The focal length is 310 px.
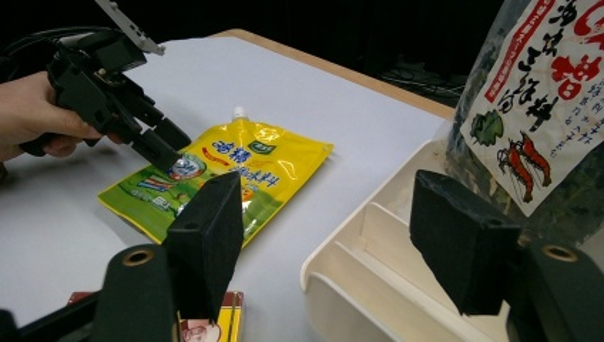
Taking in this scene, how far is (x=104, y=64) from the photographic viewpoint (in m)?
0.280

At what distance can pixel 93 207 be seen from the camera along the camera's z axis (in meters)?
0.301

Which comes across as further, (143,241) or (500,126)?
(143,241)

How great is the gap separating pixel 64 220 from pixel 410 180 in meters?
0.335

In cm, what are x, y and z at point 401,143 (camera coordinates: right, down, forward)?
(12.7, -3.5, 39.5)

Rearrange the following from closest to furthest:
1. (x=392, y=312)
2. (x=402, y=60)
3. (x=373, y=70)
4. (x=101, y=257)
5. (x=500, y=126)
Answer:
(x=392, y=312) < (x=500, y=126) < (x=101, y=257) < (x=373, y=70) < (x=402, y=60)

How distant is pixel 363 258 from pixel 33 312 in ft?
0.837

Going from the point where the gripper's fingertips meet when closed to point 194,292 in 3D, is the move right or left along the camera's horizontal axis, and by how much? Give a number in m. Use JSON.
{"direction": "left", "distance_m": 0.033}

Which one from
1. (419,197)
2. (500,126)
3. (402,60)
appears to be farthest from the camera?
(402,60)

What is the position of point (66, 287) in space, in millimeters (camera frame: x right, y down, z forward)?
(-185, 91, 242)

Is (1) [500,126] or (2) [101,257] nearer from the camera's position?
(1) [500,126]

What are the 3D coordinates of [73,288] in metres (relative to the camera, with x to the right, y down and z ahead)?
(-0.179, 0.092, 0.241)

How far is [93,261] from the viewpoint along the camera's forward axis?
0.259m

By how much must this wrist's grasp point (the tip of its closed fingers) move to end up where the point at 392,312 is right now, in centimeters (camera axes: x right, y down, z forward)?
(4.8, 8.2, 8.0)

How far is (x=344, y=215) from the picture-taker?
30.5 cm

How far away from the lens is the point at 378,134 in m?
0.407

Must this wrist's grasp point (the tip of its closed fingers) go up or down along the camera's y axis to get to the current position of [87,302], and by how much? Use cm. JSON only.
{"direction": "down", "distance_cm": 1.9}

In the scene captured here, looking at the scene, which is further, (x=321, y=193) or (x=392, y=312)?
(x=321, y=193)

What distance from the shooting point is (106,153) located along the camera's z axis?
14.17 inches

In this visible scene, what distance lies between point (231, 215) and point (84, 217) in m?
0.281

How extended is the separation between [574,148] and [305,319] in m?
0.201

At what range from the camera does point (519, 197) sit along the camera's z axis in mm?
198

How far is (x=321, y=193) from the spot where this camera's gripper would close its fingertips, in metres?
0.215

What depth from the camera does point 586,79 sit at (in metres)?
0.164

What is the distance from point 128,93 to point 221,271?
31.0cm

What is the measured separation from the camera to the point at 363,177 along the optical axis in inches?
13.66

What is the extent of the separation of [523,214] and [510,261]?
0.517ft
